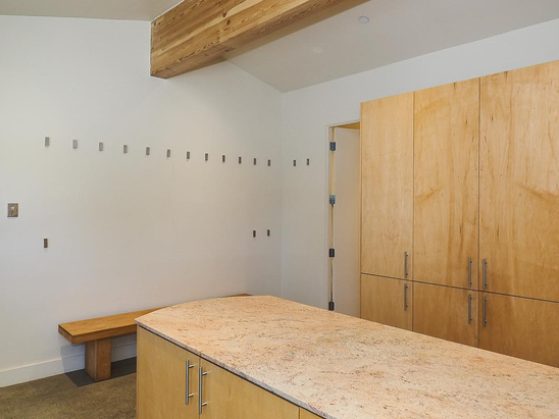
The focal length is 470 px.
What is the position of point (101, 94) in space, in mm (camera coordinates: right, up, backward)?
(-1557, 1014, -4204)

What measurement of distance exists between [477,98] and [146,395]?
2.62 meters

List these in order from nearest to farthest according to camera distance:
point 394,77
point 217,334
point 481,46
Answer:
point 217,334 < point 481,46 < point 394,77

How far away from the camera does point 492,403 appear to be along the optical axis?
129 cm

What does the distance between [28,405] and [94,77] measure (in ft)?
8.72

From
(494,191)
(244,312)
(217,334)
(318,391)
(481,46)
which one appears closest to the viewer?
(318,391)

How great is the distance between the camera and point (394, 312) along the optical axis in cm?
347

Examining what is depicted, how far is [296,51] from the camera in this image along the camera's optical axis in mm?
4572

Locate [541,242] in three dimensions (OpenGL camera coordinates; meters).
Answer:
(1.54, -0.19, -2.67)

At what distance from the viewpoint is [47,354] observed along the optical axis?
3.95 m

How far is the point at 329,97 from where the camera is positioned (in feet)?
16.3

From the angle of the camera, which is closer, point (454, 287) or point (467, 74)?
point (454, 287)

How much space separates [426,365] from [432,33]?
2.93m

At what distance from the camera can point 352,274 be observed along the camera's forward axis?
16.0 ft

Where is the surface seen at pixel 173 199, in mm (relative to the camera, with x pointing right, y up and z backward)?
(-1031, 98, -4674)

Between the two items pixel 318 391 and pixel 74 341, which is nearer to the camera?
pixel 318 391

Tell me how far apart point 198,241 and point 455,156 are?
2.76 metres

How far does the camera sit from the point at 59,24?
3.99 metres

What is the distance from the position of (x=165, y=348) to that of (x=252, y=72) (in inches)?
152

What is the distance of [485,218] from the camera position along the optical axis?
294 cm

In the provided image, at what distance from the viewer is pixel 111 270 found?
14.1 ft

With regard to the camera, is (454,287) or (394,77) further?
(394,77)

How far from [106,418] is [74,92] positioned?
2.63m
